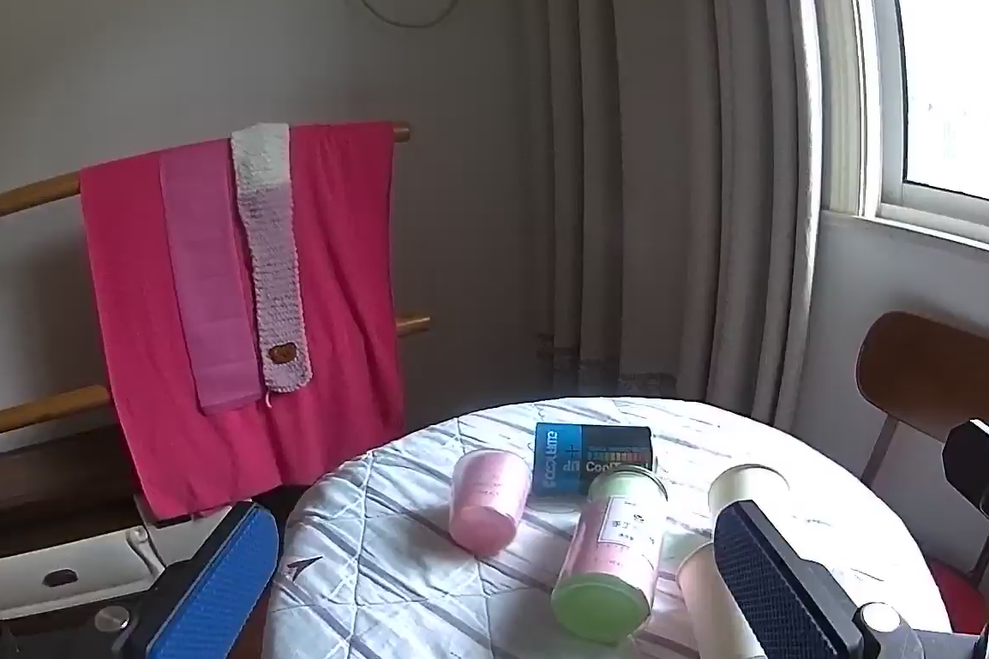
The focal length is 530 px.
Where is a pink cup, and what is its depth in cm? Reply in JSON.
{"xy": [489, 500], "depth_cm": 39.9}
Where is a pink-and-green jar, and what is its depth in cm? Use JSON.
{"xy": [612, 565], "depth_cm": 30.7}
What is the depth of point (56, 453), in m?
1.045
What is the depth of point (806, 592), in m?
0.072
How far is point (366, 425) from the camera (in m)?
1.238
